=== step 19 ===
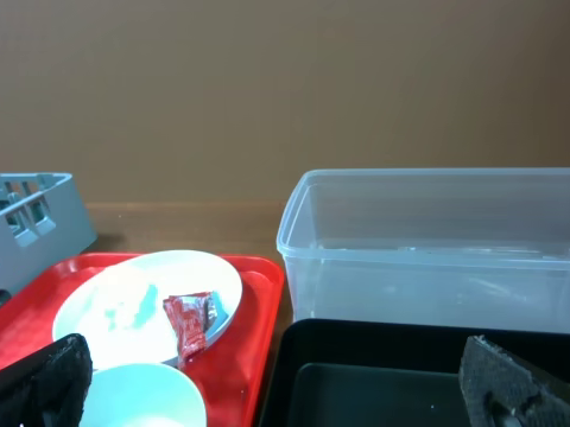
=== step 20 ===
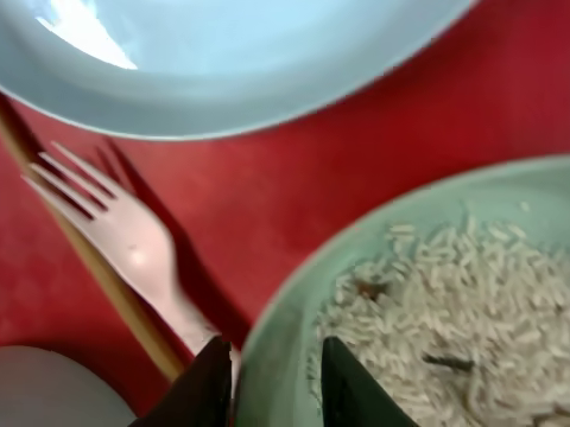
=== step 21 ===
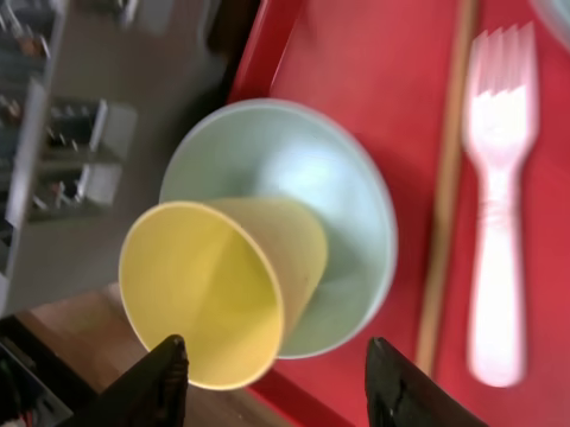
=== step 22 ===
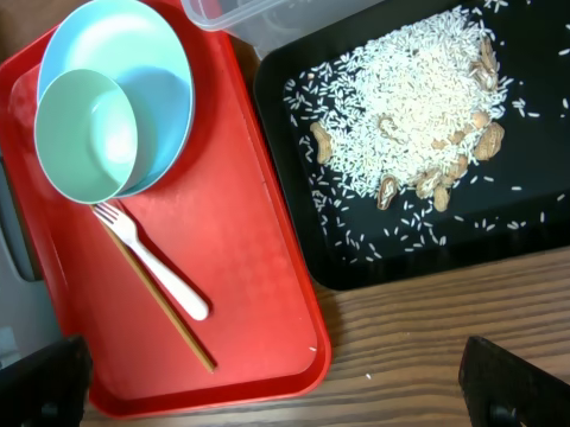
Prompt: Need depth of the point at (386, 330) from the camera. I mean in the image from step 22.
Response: about 32.3 centimeters

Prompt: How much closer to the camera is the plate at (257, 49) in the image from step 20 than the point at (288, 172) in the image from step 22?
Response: 21.5 centimeters

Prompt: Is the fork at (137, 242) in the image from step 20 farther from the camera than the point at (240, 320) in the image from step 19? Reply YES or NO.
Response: NO

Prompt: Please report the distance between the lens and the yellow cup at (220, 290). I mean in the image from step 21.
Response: about 19.3 centimeters

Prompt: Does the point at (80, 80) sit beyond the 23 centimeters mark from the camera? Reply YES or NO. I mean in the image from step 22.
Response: YES

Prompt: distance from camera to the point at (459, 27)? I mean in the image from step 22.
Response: about 27.7 centimeters

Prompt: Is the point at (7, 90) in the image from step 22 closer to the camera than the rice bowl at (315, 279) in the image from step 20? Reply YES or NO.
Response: NO

